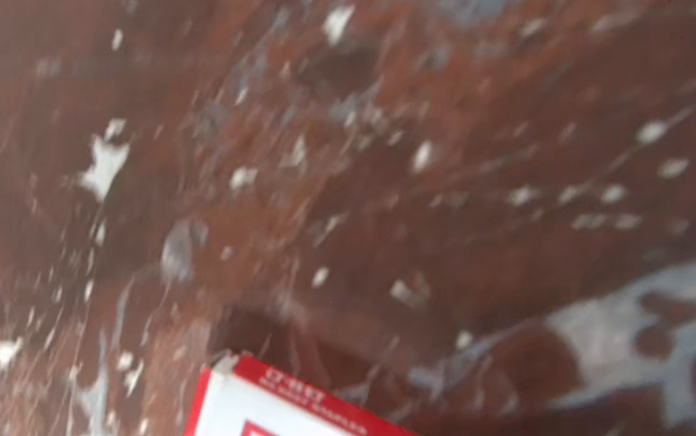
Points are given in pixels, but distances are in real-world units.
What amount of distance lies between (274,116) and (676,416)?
0.241ft

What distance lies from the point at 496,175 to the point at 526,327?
0.075 ft

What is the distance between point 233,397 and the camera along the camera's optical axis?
0.10 metres

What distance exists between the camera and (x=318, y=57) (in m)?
0.11

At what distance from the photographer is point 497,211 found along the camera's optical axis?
0.11 metres

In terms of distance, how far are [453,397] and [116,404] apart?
6.7 cm

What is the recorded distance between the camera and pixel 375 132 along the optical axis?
108 mm

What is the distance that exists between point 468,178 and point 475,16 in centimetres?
2.3

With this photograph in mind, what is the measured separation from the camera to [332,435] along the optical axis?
10.3 cm

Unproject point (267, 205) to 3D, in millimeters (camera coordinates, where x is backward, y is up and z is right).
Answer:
(-112, 2, -15)

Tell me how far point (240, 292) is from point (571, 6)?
67 millimetres

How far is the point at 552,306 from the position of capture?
0.353 feet

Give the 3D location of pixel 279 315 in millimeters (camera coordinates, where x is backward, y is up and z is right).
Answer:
(-114, -17, -13)

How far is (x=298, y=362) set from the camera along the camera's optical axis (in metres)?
0.12

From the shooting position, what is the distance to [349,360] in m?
0.11

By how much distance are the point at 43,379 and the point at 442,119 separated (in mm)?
97

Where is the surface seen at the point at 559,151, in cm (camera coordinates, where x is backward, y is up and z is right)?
(-10.5, 0.9, 2.9)

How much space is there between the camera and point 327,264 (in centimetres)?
11.2
